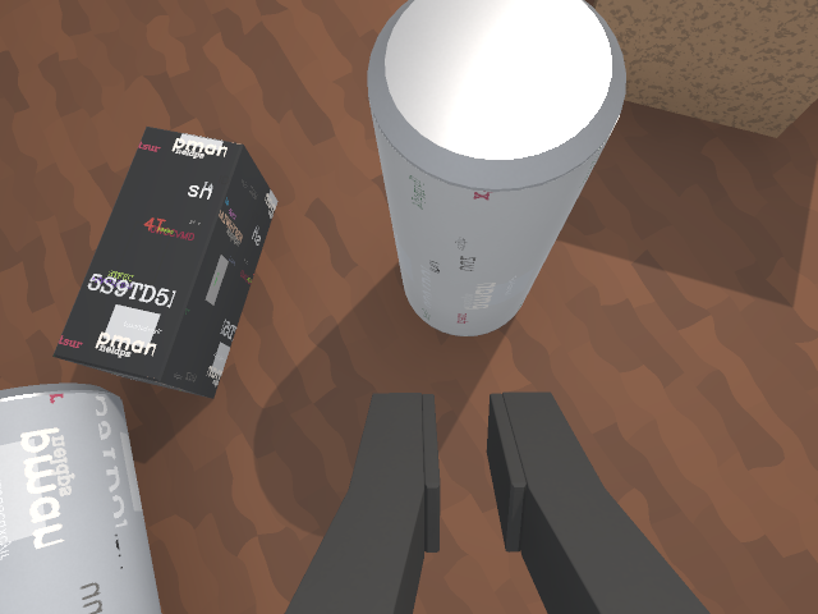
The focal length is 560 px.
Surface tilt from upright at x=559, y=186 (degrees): 0
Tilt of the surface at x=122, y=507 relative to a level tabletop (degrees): 84
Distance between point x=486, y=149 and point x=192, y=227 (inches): 5.2
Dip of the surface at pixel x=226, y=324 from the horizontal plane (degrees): 90
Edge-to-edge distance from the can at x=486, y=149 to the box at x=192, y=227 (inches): 2.5
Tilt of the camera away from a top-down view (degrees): 16
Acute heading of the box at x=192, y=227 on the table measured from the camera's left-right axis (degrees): 77
